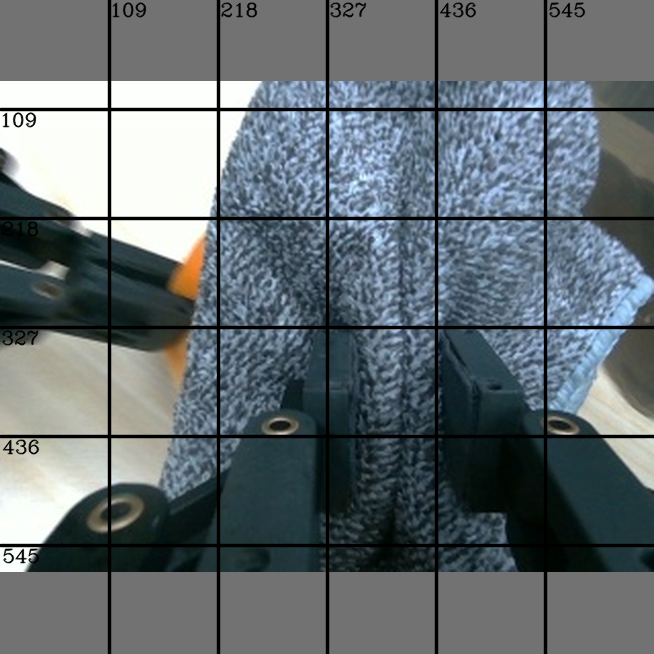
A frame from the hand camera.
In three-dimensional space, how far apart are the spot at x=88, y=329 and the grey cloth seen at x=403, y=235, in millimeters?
101 mm
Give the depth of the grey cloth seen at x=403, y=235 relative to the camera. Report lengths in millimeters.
83 mm
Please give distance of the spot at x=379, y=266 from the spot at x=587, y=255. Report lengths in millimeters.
49 mm
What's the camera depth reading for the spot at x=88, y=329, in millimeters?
135 mm
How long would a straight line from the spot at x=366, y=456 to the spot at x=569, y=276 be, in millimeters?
58 mm
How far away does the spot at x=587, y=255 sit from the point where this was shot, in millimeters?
93 mm
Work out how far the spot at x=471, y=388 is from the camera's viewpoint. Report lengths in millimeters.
70 mm
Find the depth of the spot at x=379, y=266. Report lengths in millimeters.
79 mm
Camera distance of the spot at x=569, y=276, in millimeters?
92 mm
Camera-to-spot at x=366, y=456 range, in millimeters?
82 mm
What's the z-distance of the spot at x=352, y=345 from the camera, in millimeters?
81 mm
